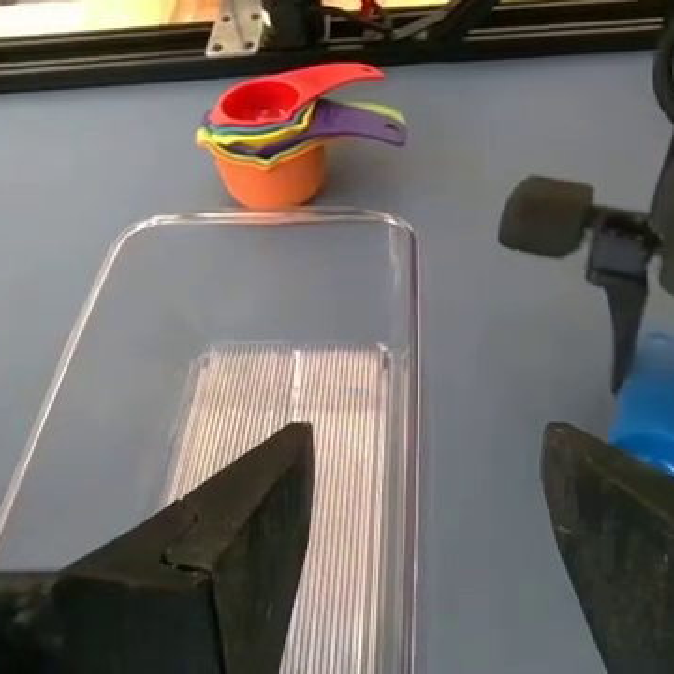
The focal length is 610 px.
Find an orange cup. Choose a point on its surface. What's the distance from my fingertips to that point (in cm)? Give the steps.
Where the fingertips would meet: pixel (430, 449), depth ≈ 11.0 cm
Orange cup: pixel (279, 186), depth ≈ 42.6 cm
Ahead = object depth − fingertip depth = 42.6 − 11.0 = 31.6 cm
Right of the fingertips ≈ -7.6 cm
Down from the fingertips ≈ -12.9 cm
Distance = √(ahead² + right² + down²) = √(31.6² + (-7.6)² + (-12.9)²) = 35.0 cm
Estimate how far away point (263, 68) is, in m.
0.570
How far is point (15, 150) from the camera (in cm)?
52.6
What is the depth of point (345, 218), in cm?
31.3
